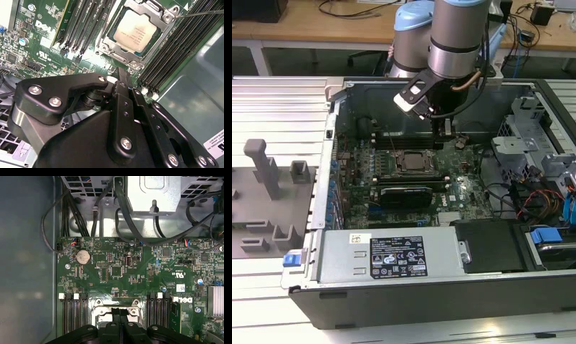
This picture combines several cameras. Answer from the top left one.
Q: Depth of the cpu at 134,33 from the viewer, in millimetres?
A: Estimated at 171mm.
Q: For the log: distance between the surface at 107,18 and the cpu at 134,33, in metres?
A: ~0.039m
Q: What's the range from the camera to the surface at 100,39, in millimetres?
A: Close to 180mm.
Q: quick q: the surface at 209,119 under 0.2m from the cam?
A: Yep.
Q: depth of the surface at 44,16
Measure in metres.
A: Depth: 0.168m.
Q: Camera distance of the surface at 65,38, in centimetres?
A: Looks like 17.6cm.
